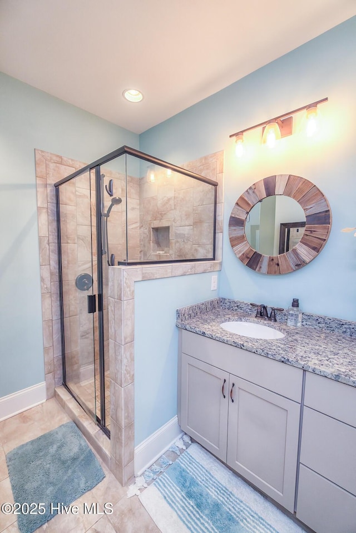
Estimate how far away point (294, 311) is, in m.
1.449
